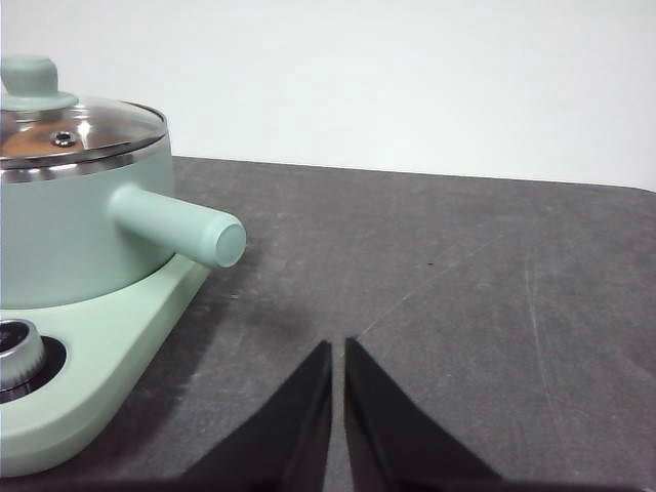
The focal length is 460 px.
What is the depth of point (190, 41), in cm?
66.8
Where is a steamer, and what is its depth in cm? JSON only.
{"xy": [62, 231], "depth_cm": 26.5}
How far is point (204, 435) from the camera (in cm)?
27.2
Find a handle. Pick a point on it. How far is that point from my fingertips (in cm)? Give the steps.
Where the fingertips would meet: at (339, 355), depth ≈ 12.3 cm
Handle: at (180, 224), depth ≈ 25.2 cm
Ahead = object depth - fingertip depth = 25.2 - 12.3 = 12.9 cm
Right of the fingertips ≈ -8.5 cm
Down from the fingertips ≈ -4.0 cm
Distance = sqrt(ahead^2 + right^2 + down^2) = sqrt(12.9^2 + (-8.5)^2 + (-4.0)^2) = 16.0 cm
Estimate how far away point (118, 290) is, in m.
0.301
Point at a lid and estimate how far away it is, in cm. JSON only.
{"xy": [77, 129], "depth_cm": 27.5}
